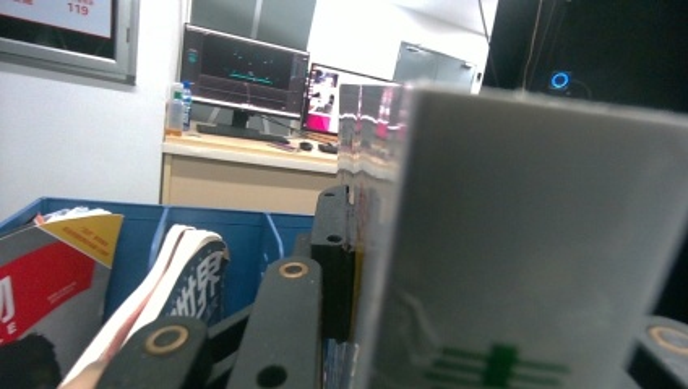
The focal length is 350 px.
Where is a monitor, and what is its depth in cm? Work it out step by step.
Pixel: (244, 73)
Endpoints: (233, 110), (250, 39)
Size in pixels = sqrt((250 - 233)^2 + (110 - 39)^2) = 73 px
Physical size: about 36.0 cm
Depth = focal length * physical size / size in pixels = 350 * 36.0 / 73 = 172.6 cm
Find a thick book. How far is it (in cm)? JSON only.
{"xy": [55, 252], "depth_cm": 22.3}
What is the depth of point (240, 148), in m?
1.480
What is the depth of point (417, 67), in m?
5.119
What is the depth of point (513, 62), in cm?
143.3
